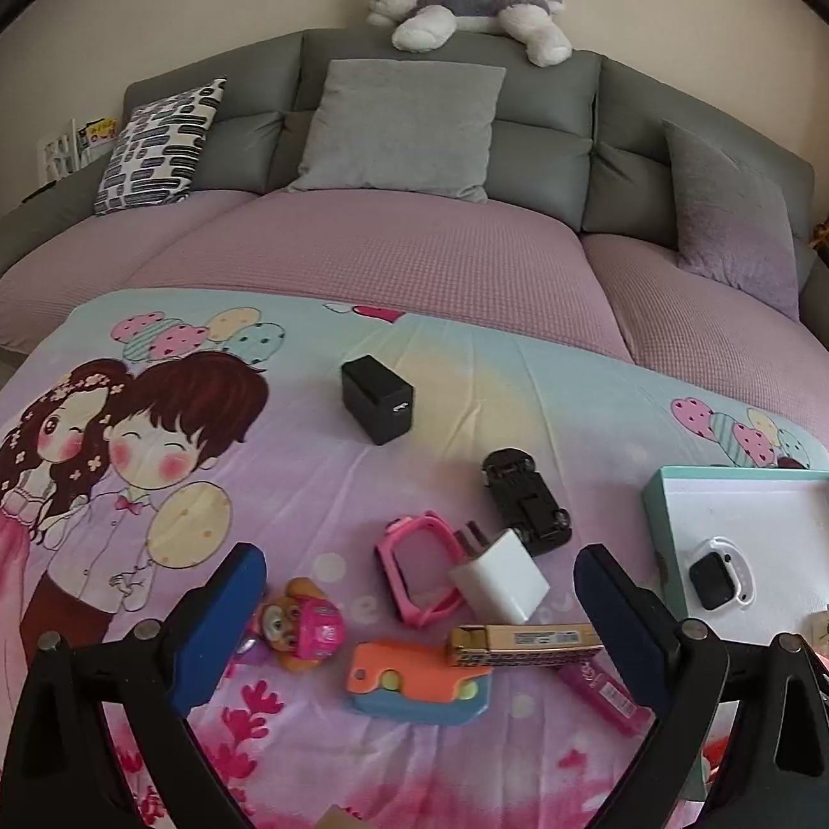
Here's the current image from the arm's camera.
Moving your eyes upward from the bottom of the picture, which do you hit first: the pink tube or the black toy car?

the pink tube

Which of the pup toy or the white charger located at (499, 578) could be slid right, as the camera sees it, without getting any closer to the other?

the white charger

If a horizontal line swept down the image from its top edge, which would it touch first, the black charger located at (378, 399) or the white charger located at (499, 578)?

the black charger

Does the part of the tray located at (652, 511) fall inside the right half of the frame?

yes

